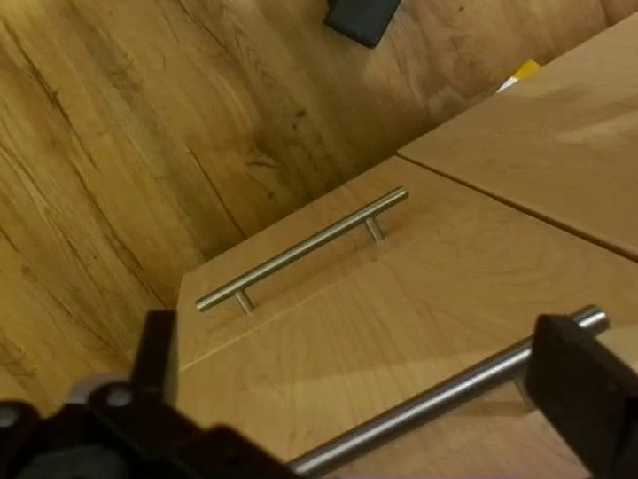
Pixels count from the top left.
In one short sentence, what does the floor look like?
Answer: The floor has a brown wood-grain look with darker streaks and knots.
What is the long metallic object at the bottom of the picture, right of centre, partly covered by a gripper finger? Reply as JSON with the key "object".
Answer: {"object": "metal bar handle"}
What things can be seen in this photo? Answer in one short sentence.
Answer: There are light wood drawers or cabinet fronts with two metal bar handles, a wood-look floor, a black object at the top, a small yellow and white item, and dark gripper fingers.
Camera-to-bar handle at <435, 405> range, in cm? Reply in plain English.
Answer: I'd estimate 28.5 cm.
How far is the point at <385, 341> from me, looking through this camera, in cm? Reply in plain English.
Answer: Approximately 39.4 cm.
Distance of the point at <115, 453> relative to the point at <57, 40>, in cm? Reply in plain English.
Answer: About 79.5 cm apart.
